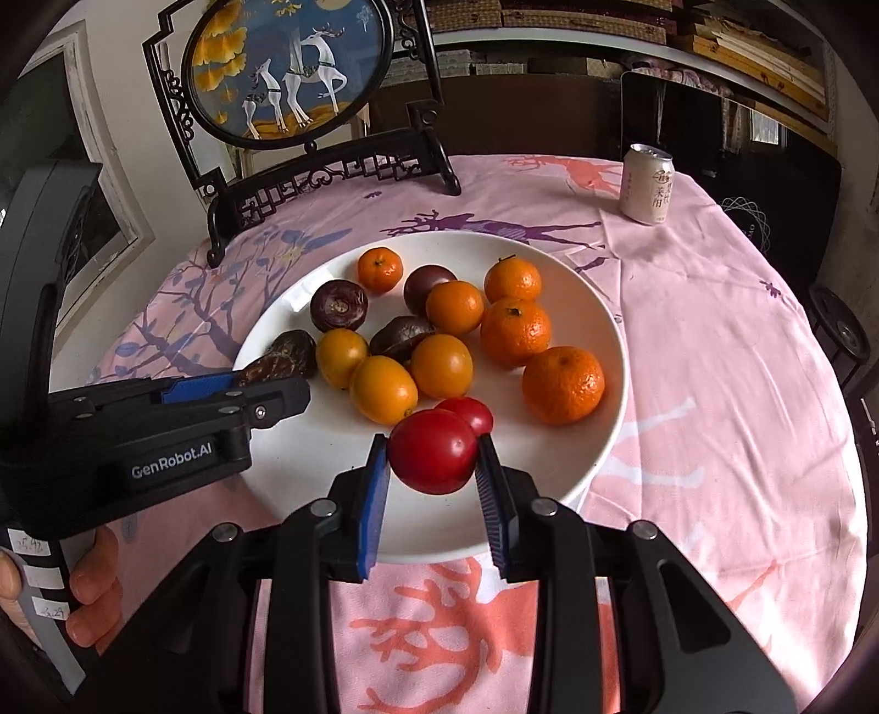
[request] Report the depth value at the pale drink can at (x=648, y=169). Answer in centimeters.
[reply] ~27.7 cm
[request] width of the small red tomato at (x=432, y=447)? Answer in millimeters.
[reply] ~30 mm
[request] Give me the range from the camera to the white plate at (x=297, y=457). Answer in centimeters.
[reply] ~18.8 cm
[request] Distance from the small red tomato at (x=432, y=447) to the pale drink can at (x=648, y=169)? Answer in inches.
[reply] ~14.9 in
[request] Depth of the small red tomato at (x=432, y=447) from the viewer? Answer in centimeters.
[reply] ~10.6 cm
